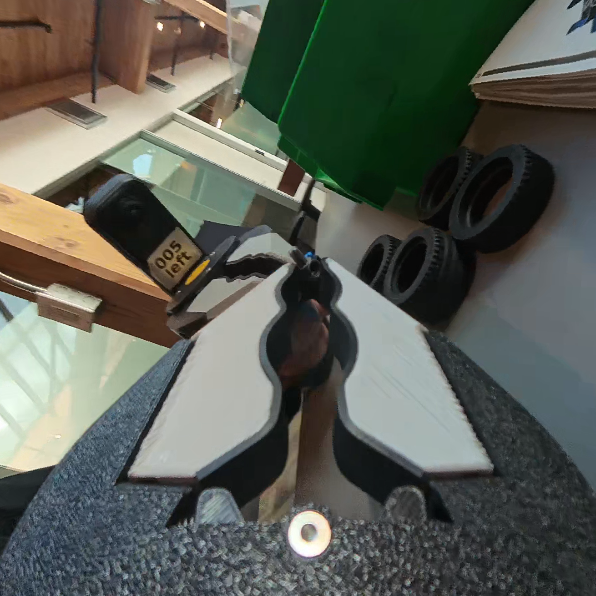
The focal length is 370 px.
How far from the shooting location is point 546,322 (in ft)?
0.373

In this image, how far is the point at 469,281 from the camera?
0.522 feet

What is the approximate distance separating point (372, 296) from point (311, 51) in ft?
0.478

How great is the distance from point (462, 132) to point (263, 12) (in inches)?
16.76

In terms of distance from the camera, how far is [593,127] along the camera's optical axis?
12.5 centimetres

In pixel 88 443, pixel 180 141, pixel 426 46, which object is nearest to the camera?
pixel 88 443

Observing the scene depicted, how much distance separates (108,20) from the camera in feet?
14.797

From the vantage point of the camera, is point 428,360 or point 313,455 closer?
point 428,360

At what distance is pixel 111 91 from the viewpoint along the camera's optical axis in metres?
4.687

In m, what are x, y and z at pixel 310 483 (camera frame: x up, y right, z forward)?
(-0.123, 0.009, 0.242)

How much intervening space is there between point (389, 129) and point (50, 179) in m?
3.652

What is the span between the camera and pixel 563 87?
0.402 feet

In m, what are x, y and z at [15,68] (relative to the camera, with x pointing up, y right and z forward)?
(2.209, -2.706, 3.679)

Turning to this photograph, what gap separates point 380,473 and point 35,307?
3.381 meters

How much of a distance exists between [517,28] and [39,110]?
15.551 ft

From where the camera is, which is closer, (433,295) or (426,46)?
(433,295)

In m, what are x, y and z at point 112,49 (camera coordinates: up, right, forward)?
(3.101, -2.300, 4.712)

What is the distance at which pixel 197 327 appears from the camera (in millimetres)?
210

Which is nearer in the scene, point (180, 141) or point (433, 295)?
point (433, 295)

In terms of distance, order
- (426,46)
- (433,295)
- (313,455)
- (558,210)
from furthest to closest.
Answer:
(313,455)
(426,46)
(433,295)
(558,210)

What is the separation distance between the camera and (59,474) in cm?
6.5

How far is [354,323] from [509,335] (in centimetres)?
6.6

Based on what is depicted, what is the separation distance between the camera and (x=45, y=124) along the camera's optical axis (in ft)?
11.821
